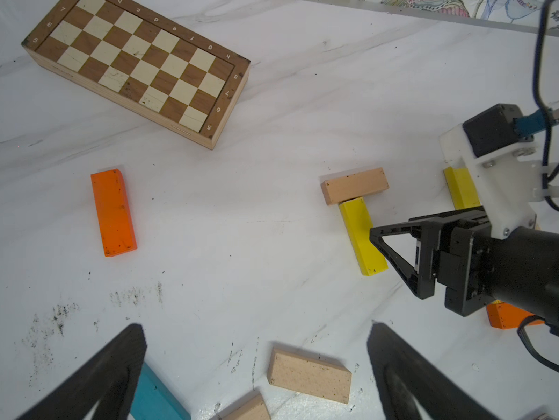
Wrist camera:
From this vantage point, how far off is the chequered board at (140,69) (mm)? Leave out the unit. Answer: 266
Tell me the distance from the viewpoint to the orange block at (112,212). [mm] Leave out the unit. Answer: 242
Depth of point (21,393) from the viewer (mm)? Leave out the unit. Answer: 204
